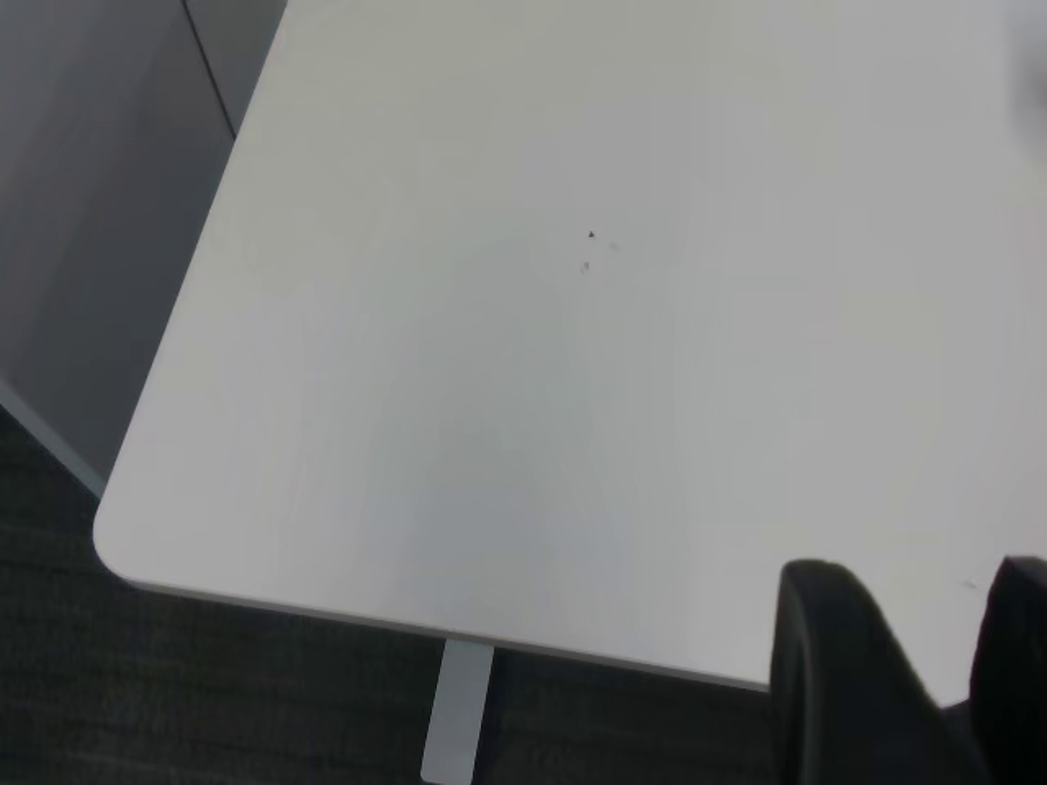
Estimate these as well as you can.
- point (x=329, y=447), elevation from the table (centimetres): 0.0
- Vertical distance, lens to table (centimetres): 47.2
